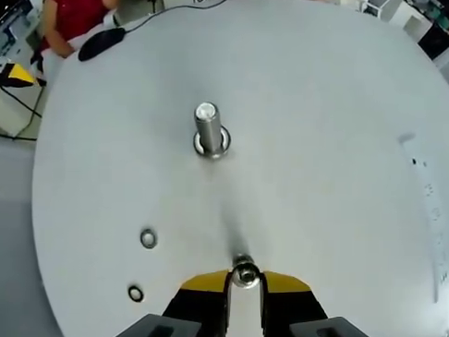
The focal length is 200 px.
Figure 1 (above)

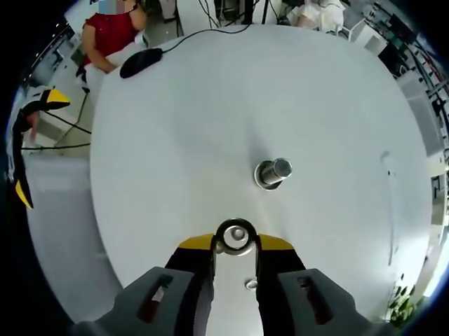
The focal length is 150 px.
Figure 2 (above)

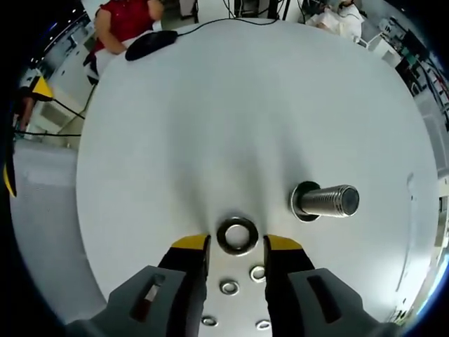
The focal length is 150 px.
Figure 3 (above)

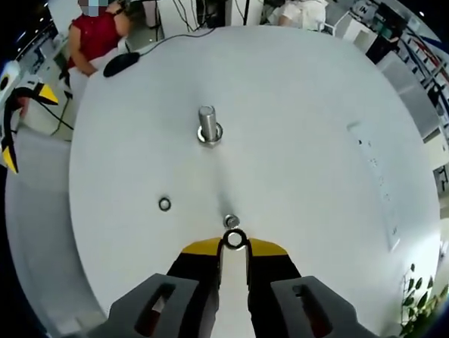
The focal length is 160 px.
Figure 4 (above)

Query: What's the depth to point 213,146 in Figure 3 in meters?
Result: ~0.142 m.
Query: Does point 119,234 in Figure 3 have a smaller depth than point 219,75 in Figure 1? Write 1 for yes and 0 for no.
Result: 1
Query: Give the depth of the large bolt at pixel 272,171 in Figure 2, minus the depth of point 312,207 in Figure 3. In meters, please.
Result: 0.036 m.
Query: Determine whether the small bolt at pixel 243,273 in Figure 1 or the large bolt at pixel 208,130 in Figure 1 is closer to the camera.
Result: The small bolt.
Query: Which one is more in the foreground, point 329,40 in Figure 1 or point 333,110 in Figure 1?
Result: Point 333,110 in Figure 1.
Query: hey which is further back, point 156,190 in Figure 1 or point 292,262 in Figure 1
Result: Point 156,190 in Figure 1.
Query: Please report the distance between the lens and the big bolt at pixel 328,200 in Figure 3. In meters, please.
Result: ~0.075 m.
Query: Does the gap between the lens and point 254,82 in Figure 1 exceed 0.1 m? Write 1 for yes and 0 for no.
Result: 1
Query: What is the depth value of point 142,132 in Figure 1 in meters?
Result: ~0.217 m.
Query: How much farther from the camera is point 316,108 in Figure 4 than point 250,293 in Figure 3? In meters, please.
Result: 0.149 m.
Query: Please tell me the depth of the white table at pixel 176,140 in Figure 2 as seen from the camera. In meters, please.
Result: ~0.200 m.
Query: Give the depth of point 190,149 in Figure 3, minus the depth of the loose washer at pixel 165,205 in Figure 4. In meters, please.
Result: -0.063 m.
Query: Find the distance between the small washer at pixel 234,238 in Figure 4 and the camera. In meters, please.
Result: ~0.129 m.
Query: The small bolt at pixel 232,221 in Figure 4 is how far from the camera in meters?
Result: ~0.197 m.
